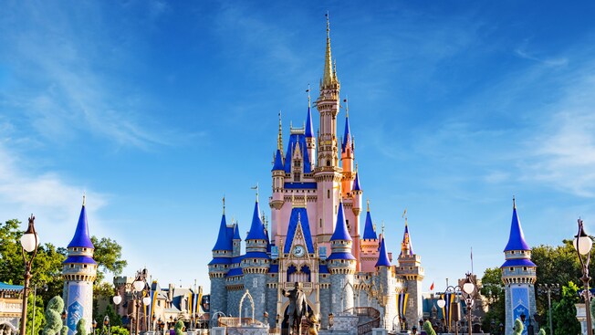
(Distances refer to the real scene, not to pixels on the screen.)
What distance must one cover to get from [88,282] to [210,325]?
16.6 metres

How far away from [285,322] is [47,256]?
86.5 ft

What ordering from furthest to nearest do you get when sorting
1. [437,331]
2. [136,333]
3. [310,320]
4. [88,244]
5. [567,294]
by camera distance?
[437,331]
[88,244]
[567,294]
[310,320]
[136,333]

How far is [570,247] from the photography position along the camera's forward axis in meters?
77.8

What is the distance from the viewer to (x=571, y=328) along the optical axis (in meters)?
55.4

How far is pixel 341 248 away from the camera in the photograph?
74.2 meters

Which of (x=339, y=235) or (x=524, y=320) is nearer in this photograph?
(x=524, y=320)

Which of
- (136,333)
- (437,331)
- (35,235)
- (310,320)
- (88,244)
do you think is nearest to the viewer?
(35,235)

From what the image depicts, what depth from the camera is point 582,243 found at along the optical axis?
18.3 m

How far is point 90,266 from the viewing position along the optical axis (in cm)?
6594

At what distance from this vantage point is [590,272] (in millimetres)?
69875

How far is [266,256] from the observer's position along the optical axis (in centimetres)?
7456

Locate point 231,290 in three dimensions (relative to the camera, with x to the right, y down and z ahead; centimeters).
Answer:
(-759, 1414, 7819)

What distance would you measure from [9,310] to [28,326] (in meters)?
2.23

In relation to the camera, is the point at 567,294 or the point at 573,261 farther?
the point at 573,261

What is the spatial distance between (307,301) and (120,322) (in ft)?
73.7

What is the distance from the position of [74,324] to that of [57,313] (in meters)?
22.3

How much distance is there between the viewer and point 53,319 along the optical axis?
4059cm

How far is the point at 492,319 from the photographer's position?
76688 millimetres

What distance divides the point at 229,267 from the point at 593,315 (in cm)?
4987

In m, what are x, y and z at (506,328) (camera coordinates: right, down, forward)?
(19.93, 15.35, 65.12)

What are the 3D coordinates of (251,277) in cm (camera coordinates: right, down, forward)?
(-499, 1195, 7375)

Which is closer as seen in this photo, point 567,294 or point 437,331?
point 567,294
